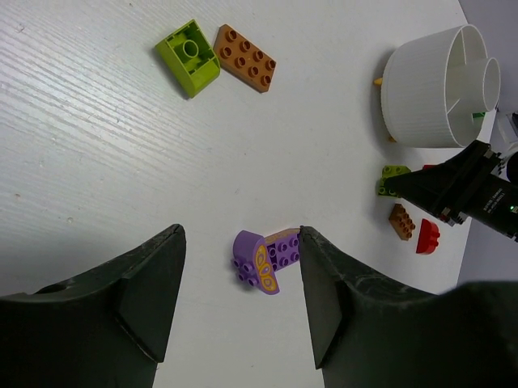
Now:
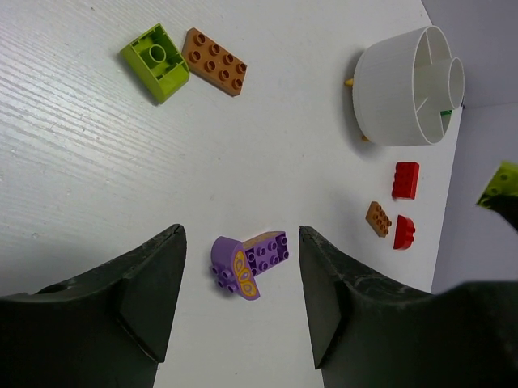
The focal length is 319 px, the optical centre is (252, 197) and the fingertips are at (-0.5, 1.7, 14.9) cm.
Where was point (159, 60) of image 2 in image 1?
[192, 55]
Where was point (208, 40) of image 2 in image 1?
[239, 36]
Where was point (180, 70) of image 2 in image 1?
[211, 66]
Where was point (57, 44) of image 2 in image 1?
[97, 38]
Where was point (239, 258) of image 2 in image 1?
[260, 252]
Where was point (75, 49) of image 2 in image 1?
[113, 44]
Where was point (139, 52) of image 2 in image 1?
[173, 47]
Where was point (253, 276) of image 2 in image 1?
[274, 271]
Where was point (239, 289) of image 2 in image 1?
[260, 283]
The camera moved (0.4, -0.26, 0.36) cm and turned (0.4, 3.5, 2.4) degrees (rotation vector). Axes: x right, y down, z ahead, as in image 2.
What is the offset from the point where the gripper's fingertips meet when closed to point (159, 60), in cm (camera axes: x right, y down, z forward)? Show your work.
Match in image 1: (192, 55)
Lens distortion: small
Corrected for the turn = (192, 55) rotated by (-0.4, -3.5, -2.4) degrees = (166, 59)
Shift in x = 166 - 159 = 7 px, too small to triangulate
Depth: about 24.1 cm
Right of the camera: about -7.1 cm
Down from the camera: about -10.5 cm
Offset = (right, down, depth) - fingertips = (-7.1, -10.5, 24.1) - (-0.5, 1.7, 14.9) = (-6.6, -12.2, 9.2) cm
If I closed now, would that point be between the fingertips? no
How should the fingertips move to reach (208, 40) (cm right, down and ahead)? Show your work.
Match in image 1: (239, 36)
Lens distortion: small
Corrected for the turn = (239, 36) rotated by (-0.4, -3.5, -2.4) degrees = (213, 39)
Shift in x = 213 - 208 = 5 px, too small to triangulate
Depth: about 27.6 cm
Right of the camera = (x - centre x) * depth / focal length = (208 - 252) * 27.6 / 319 = -3.8 cm
Down from the camera = (y - centre y) * depth / focal length = (40 - 197) * 27.6 / 319 = -13.6 cm
Offset = (right, down, depth) - fingertips = (-3.8, -13.6, 27.6) - (-0.5, 1.7, 14.9) = (-3.3, -15.3, 12.7) cm
If I closed now, would that point be between the fingertips? no
